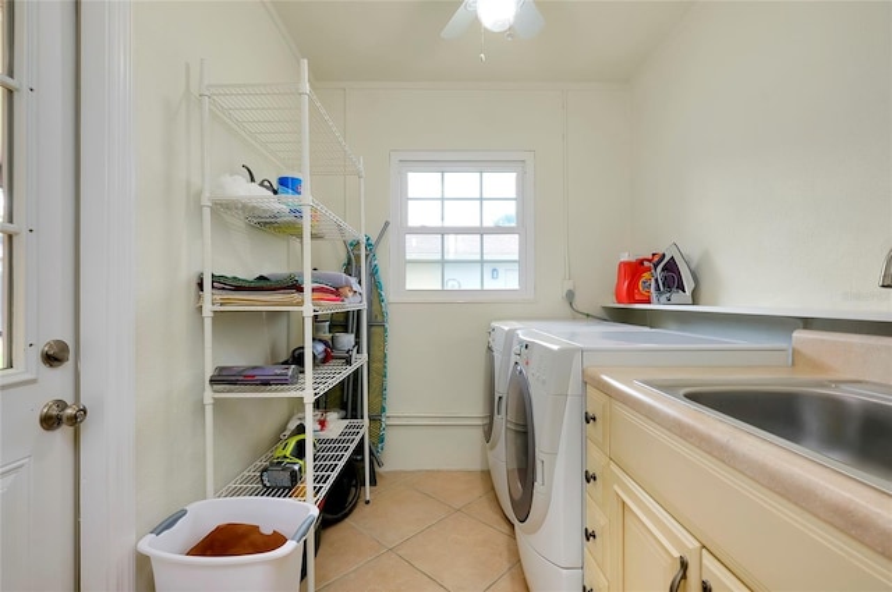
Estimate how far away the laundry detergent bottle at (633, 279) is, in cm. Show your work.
Endpoints: (628, 256), (628, 304)
Real size ≈ 28.3 cm
Size in the image = 304 - 256 = 48 px
Focal length ≈ 360 px
Depth = focal length · real size / size in the image = 360 · 28.3 / 48 = 212.2 cm
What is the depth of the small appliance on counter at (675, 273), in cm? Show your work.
Endpoints: (673, 242), (673, 305)
Real size ≈ 32.6 cm
Size in the image = 305 - 242 = 63 px
Depth = focal length · real size / size in the image = 360 · 32.6 / 63 = 186.3 cm
